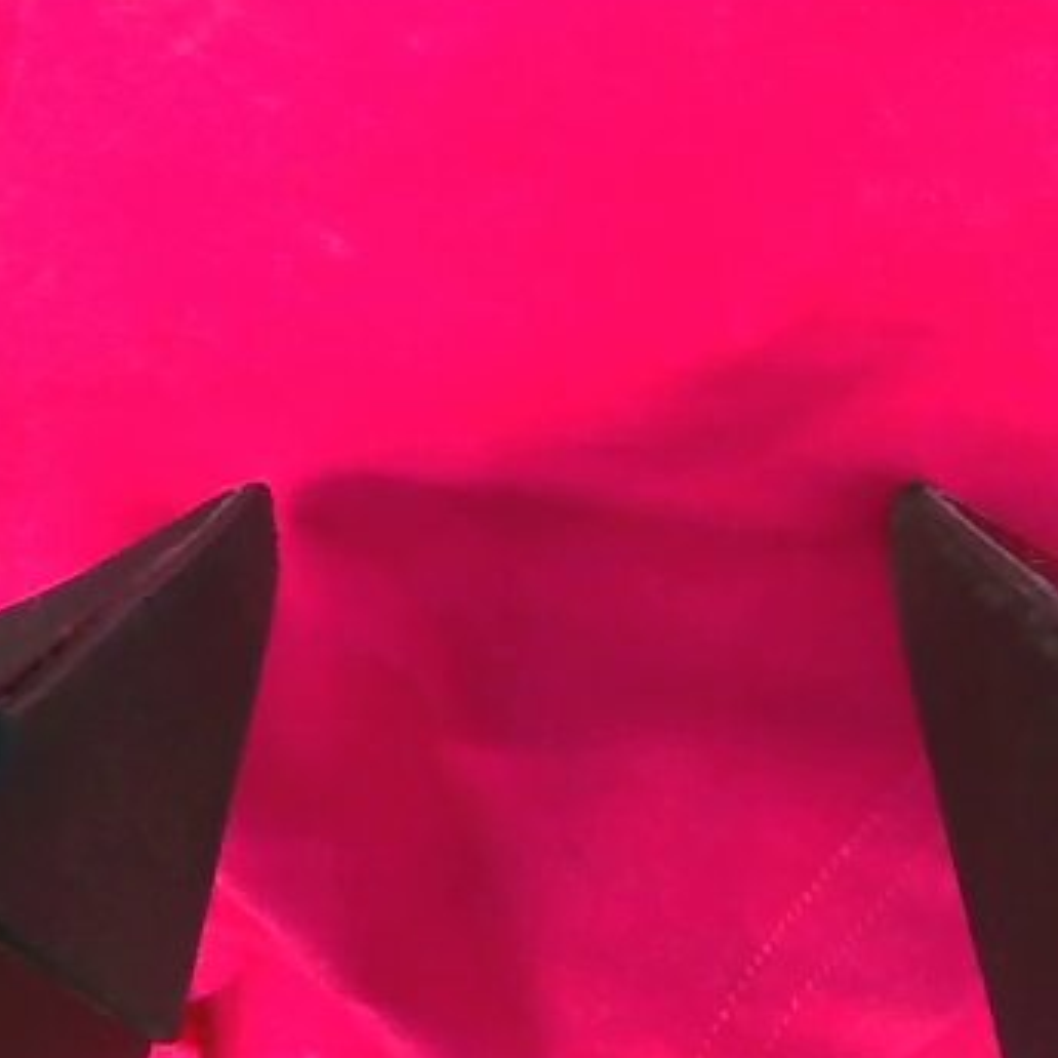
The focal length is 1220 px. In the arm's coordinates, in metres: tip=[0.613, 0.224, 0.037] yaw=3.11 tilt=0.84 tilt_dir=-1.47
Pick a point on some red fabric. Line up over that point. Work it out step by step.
Red fabric: pixel (588, 96)
Going straight down, the gripper lands at: (579, 515)
Error right in the image ≈ 0.003 m
Error up in the image ≈ 0.050 m
Image right, in the arm's axes = (cos(yaw), sin(yaw)) = (cos(3.11), sin(3.11)) = (-1.000, 0.032)
Image up, in the arm's axes = (-sin(yaw), cos(yaw)) = (-0.032, -1.000)
Move = error right × image right + error up × image up = 0.003 × (-1.000, 0.032) + 0.050 × (-0.032, -1.000) = (-0.005, -0.050) m
Goal = tip + move = (0.613, 0.224) + (-0.005, -0.050) = (0.608, 0.174) m
Length of the move = √((-0.005)² + (-0.050)²) = 0.050 m
Lined up before the move (within 0.02 m)? 0.050 ≥ 0.02, so no
